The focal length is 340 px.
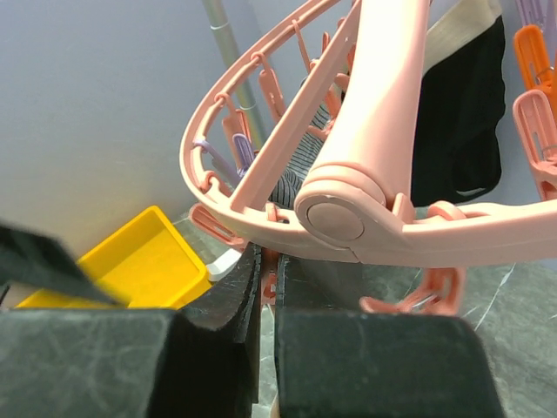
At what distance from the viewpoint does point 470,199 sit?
1.491 feet

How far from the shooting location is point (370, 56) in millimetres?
122

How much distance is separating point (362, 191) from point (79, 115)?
621 mm

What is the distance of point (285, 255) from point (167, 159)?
631mm

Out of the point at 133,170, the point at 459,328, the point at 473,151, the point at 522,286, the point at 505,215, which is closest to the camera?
the point at 459,328

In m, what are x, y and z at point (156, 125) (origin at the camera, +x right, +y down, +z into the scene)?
(-0.246, -0.156, 0.652)

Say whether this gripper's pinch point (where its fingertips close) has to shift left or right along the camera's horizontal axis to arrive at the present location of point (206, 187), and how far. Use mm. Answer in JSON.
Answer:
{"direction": "left", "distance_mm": 32}

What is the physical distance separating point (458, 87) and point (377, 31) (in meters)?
0.288

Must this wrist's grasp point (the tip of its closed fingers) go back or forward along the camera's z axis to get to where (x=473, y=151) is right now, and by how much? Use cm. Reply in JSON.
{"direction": "forward", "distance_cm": 25.8}

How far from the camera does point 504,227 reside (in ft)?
0.280

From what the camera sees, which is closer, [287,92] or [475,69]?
[475,69]

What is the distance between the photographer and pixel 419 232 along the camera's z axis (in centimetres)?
9.4

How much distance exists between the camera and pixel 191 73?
2.117ft

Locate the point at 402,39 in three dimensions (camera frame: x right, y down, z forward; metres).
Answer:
(0.043, -0.061, 0.123)

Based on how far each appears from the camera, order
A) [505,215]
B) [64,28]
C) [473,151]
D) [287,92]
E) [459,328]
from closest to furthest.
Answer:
1. [459,328]
2. [505,215]
3. [473,151]
4. [64,28]
5. [287,92]

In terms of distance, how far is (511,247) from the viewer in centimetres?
8.9

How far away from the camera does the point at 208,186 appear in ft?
0.543

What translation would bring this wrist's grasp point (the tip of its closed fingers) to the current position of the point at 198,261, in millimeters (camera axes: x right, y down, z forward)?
(-138, 72, 420)

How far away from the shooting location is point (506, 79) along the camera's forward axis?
1.163 feet

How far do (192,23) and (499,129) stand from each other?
523mm

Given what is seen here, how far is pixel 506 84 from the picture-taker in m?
0.357

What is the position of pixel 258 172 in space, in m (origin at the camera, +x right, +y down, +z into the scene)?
(-0.011, -0.015, 0.150)

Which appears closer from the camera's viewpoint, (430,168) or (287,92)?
(430,168)

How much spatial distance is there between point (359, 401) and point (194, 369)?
0.023 meters

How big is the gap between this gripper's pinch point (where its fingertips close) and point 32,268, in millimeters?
119

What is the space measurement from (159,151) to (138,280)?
0.840 feet

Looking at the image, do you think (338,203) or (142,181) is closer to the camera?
(338,203)
